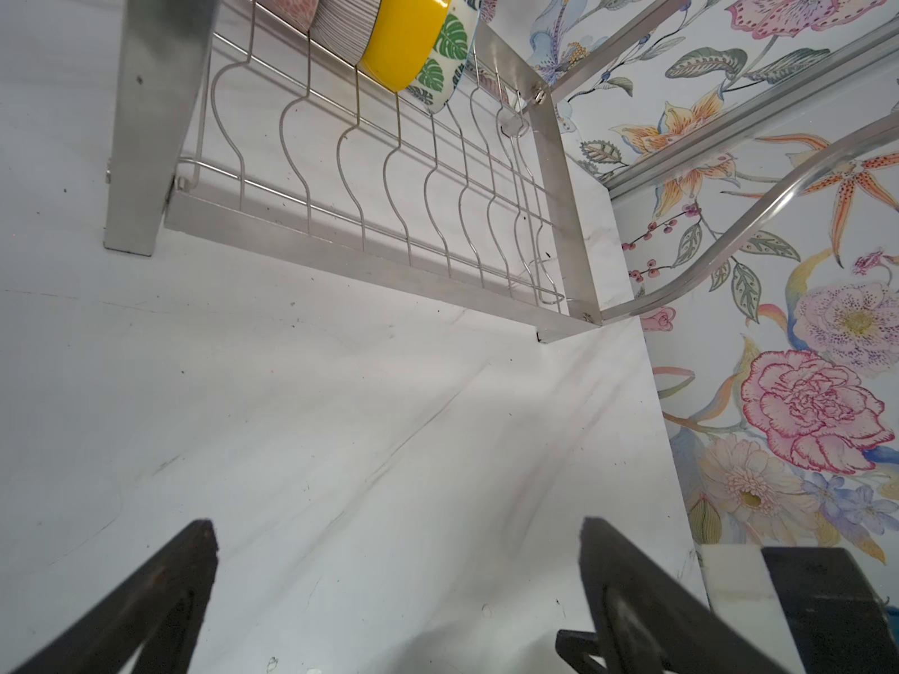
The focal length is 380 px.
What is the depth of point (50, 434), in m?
0.157
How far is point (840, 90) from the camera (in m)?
0.527
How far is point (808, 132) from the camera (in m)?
0.549
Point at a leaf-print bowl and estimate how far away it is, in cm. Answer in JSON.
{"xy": [432, 87], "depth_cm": 27.6}
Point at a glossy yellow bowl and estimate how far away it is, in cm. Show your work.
Position in the image: (410, 22)
Edges: (373, 29), (431, 49)
Size in pixels = sqrt((431 - 373)^2 + (49 - 29)^2) = 61 px
Actual size: about 3.9 cm
Distance = focal length * actual size / size in pixels = 380 * 3.9 / 61 = 24.3 cm
